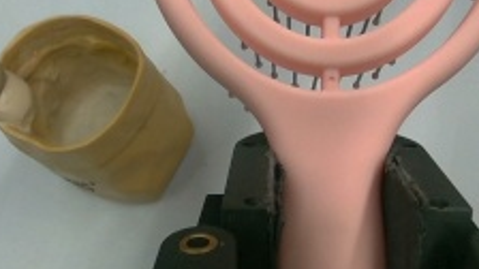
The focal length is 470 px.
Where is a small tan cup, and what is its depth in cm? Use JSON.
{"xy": [110, 135], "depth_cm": 19.2}
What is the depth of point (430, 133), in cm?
25.1
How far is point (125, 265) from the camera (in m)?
0.24
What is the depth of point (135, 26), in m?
0.32
